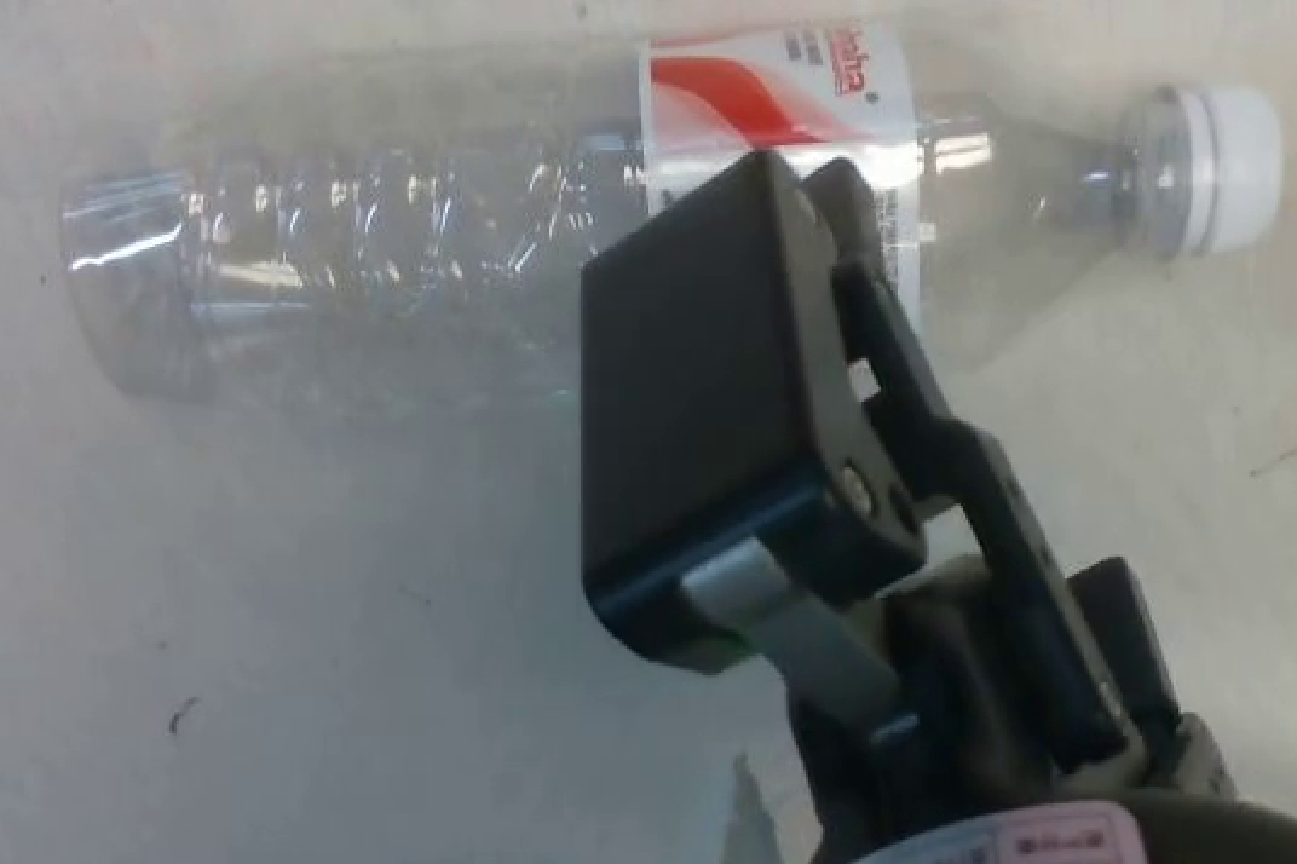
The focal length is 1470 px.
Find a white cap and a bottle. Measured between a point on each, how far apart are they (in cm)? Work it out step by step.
White cap: at (1206, 146), depth ~ 28.0 cm
Bottle: at (369, 235), depth ~ 26.7 cm
Difference in the image plane ~ 15.6 cm
Depth difference = 28.0 - 26.7 = 1.3 cm
Total distance = sqrt(difference in the image plane**2 + depth difference**2) = sqrt(15.6**2 + 1.3**2) = 15.7 cm
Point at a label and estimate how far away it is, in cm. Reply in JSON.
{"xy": [819, 95], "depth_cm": 26.2}
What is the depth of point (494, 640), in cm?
39.6
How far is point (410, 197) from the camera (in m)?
0.263
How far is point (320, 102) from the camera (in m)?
0.306
